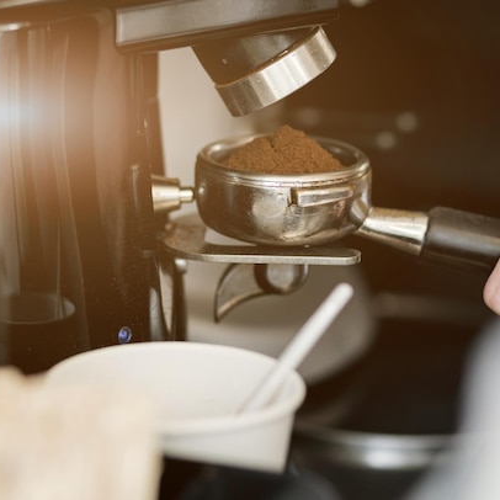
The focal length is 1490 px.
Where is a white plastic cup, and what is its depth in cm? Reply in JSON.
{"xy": [200, 398], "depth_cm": 54.7}
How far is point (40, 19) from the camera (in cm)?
56.0
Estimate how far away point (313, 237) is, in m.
0.61
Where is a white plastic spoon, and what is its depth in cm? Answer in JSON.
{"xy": [299, 346], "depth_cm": 52.4}
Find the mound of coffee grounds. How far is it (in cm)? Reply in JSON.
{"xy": [282, 154], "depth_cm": 62.2}
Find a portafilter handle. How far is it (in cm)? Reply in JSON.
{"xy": [441, 235], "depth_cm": 64.7}
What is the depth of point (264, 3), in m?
0.58
